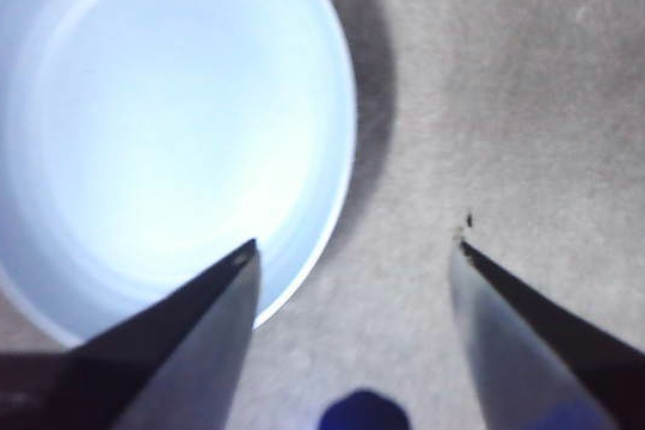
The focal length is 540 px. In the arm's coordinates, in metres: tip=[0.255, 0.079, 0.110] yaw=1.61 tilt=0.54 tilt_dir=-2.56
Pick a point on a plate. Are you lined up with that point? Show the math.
Plate: pixel (157, 103)
Where the gripper would land: (428, 243)
Error right in the picture ≈ -0.131 m
Error up in the picture ≈ 0.061 m
Picture right, in the arm's axes = (cos(yaw), sin(yaw)) = (cos(1.61), sin(1.61)) = (-0.039, 0.999)
Picture up, in the arm's axes = (-sin(yaw), cos(yaw)) = (-0.999, -0.039)
Move = error right × picture right + error up × picture up = -0.131 × (-0.039, 0.999) + 0.061 × (-0.999, -0.039) = (-0.056, -0.133) m
New position = tip + move = (0.255, 0.079) + (-0.056, -0.133) = (0.199, -0.054) m
Length of the move = √((-0.056)² + (-0.133)²) = 0.144 m
Lined up (within 0.02 m)? 0.144 ≥ 0.02, so no
